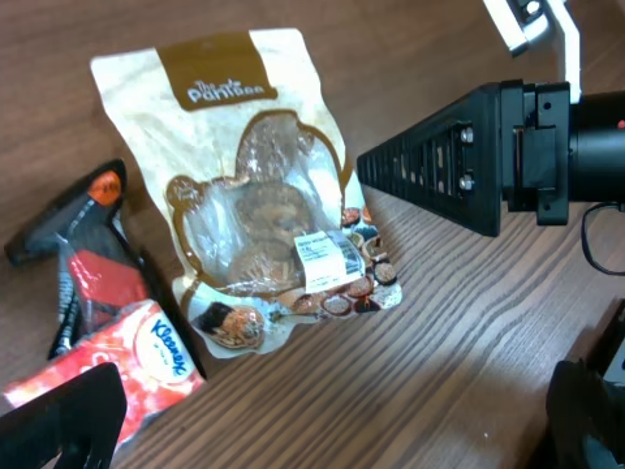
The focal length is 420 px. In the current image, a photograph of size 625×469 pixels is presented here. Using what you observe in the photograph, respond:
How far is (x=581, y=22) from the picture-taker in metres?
0.548

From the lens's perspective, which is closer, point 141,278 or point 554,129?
point 554,129

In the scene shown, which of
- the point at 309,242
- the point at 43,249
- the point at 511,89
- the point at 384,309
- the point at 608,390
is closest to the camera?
the point at 608,390

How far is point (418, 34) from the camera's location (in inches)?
16.50

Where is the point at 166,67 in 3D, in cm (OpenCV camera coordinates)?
(-9.9, -11.4, 29.4)

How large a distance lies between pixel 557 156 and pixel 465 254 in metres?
0.195

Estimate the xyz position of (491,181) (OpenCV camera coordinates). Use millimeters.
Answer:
(79, -23, 182)

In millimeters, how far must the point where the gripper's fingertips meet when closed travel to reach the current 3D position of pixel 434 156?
142

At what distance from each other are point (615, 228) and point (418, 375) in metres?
0.325

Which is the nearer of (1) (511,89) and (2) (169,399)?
(1) (511,89)

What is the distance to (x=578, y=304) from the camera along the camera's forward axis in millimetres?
409

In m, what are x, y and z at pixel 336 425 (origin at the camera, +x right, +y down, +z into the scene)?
(0.017, 0.130, 0.287)

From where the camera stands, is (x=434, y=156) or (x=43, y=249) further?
(x=43, y=249)

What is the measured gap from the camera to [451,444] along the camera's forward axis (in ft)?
1.037

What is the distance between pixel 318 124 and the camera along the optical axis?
314mm

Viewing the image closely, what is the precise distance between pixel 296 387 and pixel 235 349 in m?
0.053

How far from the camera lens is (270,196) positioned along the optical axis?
0.288 m

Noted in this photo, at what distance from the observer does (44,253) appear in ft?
0.818

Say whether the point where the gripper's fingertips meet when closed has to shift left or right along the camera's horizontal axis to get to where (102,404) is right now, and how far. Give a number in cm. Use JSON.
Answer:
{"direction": "left", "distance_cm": 4.8}

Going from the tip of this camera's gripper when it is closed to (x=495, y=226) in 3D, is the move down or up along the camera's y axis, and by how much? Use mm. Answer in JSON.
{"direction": "up", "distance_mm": 38}

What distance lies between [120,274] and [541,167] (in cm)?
21.8

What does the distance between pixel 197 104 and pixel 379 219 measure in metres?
0.162

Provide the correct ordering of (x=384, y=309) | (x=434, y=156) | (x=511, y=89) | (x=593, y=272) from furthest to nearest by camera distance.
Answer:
(x=593, y=272)
(x=384, y=309)
(x=434, y=156)
(x=511, y=89)

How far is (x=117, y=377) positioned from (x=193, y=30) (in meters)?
0.297

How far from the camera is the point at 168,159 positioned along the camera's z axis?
10.81 inches

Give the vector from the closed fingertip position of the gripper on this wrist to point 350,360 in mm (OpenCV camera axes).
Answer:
(23, 57, 208)

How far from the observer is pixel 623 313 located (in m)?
0.419
